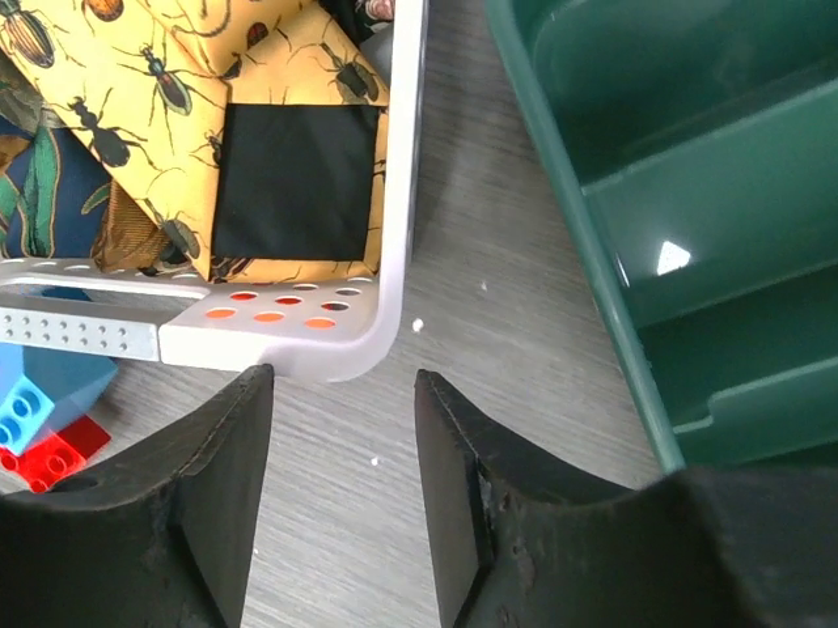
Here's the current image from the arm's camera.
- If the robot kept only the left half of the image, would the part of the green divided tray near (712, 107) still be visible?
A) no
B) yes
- A
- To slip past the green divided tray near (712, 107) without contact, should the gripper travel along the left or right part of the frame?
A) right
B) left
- B
